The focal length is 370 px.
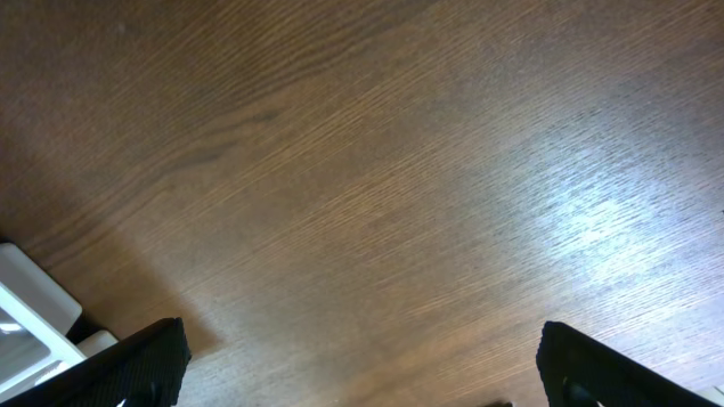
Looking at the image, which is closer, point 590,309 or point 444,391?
point 590,309

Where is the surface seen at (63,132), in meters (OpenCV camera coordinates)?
(-0.211, -0.050, 0.257)

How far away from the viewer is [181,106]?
0.244 meters

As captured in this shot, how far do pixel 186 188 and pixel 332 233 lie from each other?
112mm

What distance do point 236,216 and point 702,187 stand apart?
0.321 metres

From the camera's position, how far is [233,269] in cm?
29.5

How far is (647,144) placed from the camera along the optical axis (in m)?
0.235

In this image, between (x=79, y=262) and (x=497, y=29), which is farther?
(x=79, y=262)

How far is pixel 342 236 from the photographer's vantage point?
276mm

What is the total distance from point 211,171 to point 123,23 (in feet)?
0.342

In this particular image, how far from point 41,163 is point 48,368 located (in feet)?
0.529

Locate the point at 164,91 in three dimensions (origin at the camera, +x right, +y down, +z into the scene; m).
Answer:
(-0.130, -0.074, 0.241)

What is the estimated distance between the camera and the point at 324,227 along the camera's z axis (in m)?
0.274

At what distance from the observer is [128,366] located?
0.235ft

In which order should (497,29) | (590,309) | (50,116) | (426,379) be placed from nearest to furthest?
(497,29), (50,116), (590,309), (426,379)

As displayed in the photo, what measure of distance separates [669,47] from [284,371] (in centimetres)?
36.9

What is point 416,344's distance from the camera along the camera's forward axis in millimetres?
314

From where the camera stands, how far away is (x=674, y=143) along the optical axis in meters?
0.233

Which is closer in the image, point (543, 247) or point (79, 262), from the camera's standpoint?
point (543, 247)

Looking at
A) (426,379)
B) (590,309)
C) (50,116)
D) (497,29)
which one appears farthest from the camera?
(426,379)

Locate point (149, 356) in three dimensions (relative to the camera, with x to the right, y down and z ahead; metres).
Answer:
(-0.046, 0.033, 0.079)

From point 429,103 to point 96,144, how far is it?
9.20 inches

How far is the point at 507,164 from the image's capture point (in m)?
0.246
